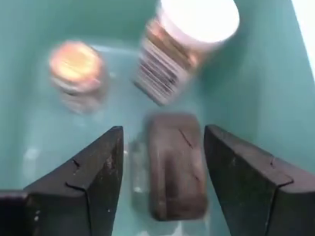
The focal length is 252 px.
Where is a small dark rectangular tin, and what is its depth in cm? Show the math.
Location: (174, 163)
Edges: (175, 114), (179, 220)
Size in pixels = sqrt((179 - 175)**2 + (220 - 114)**2) = 106 px
Actual size ~ 7.3 cm
Depth = focal length * actual size / size in pixels = 252 * 7.3 / 106 = 17.4 cm
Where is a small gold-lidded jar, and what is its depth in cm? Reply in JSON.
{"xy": [78, 68], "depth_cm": 16.8}
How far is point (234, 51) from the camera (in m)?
0.195
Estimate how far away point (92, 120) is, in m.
0.220
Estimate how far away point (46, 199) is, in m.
0.041
